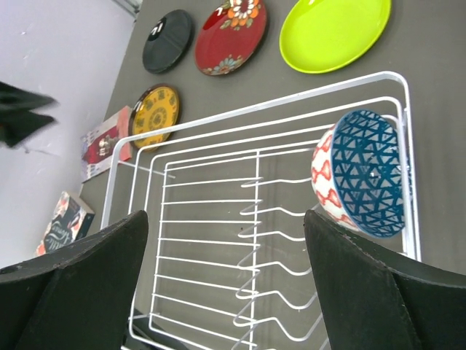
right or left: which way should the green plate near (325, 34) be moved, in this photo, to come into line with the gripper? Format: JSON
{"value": "left"}
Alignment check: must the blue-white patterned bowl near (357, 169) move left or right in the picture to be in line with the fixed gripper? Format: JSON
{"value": "left"}
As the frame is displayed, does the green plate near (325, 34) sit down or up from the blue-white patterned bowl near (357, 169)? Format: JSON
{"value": "up"}
